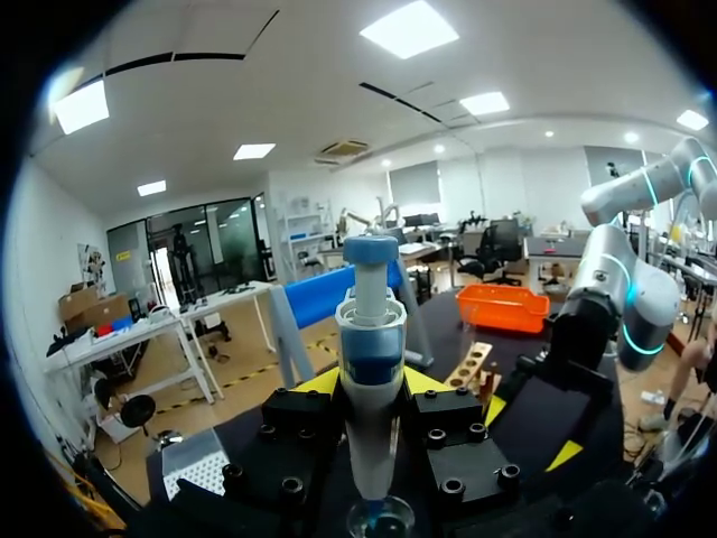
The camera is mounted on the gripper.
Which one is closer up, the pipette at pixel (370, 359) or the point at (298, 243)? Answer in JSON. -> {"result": "pipette at pixel (370, 359)"}
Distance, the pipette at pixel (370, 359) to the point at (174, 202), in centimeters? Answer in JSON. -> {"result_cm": 607.8}
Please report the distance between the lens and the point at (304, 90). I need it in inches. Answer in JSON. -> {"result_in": 70.9}
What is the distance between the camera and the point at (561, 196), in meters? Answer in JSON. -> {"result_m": 3.456}
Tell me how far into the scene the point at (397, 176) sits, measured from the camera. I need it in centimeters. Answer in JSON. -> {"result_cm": 610.5}
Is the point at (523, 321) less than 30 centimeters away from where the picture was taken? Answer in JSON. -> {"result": false}
